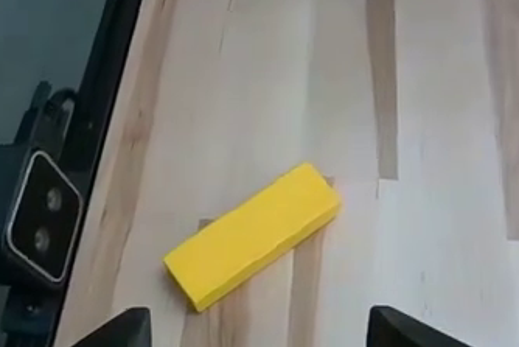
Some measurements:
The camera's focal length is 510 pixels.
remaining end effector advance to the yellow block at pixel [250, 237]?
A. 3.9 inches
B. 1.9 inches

A.

